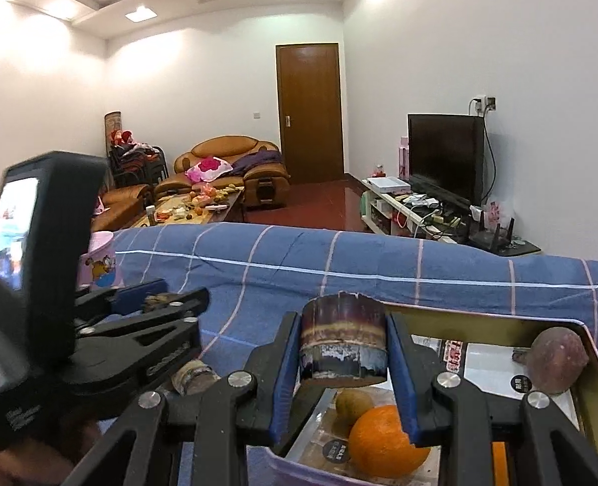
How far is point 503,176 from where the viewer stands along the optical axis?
1262 mm

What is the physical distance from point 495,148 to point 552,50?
642mm

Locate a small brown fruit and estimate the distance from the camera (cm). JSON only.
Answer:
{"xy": [354, 402], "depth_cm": 17.7}

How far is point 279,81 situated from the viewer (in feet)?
12.821

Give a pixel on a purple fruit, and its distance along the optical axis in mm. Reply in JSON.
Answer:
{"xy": [559, 359], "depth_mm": 141}

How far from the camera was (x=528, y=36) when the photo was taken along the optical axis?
834mm

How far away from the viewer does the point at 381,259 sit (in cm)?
28.9

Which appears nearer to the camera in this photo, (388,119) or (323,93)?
(388,119)

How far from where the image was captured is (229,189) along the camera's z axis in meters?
2.376

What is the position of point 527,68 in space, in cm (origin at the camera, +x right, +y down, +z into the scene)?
(98.7, -79.3, 91.2)

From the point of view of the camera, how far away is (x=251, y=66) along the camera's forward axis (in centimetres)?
380.2

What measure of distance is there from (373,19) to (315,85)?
1489 mm

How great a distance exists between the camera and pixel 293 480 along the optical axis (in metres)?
0.123

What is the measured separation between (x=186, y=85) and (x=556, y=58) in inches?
170.41

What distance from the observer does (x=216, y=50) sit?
3.666 metres

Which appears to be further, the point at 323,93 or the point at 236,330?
the point at 323,93

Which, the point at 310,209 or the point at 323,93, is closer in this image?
the point at 310,209

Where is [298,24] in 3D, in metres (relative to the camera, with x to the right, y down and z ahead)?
(-0.118, -3.164, 3.636)

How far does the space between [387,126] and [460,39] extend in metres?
1.421
